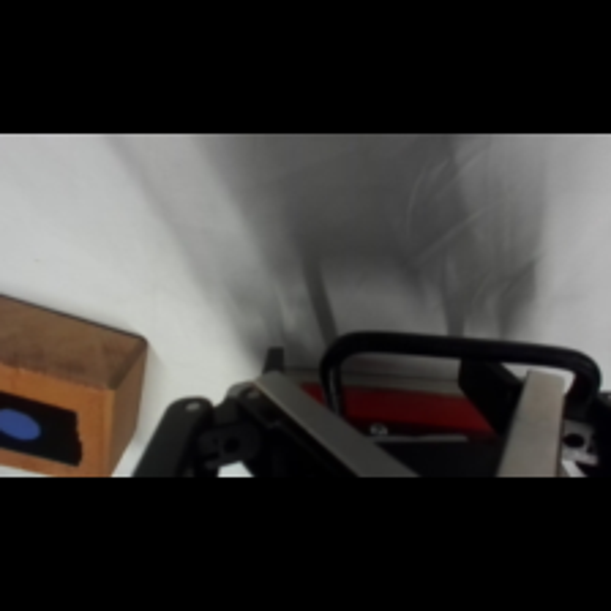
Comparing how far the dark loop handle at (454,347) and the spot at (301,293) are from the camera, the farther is the spot at (301,293).
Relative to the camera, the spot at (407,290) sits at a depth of 0.158 metres.
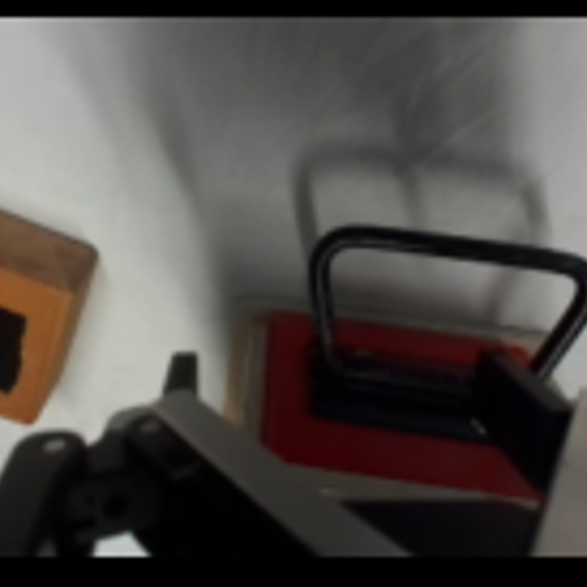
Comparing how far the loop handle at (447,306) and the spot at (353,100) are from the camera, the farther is the loop handle at (447,306).
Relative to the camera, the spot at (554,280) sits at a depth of 0.250 metres.
